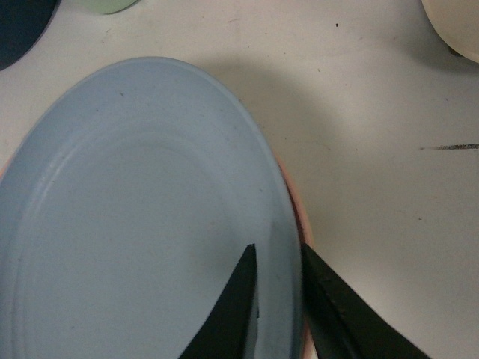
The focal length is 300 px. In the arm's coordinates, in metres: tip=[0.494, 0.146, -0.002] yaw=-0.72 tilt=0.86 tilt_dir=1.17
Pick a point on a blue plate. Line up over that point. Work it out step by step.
Blue plate: pixel (135, 209)
Going straight down, the gripper lands at: (263, 249)
Offset right in the image ≈ -0.080 m
Offset up in the image ≈ 0.023 m
Image right, in the arm's axes = (cos(yaw), sin(yaw)) = (cos(-0.72), sin(-0.72)) = (0.752, -0.659)
Image up, in the arm's axes = (-sin(yaw), cos(yaw)) = (0.659, 0.752)
Move = offset right · image right + offset up · image up = -0.080 · (0.752, -0.659) + 0.023 · (0.659, 0.752) = (-0.045, 0.070) m
Goal = tip + move = (0.494, 0.146) + (-0.045, 0.070) = (0.449, 0.216) m
Distance to move = √((-0.045)² + 0.070²) = 0.083 m
Lined up already (within 0.02 m)? 0.083 ≥ 0.02, so no
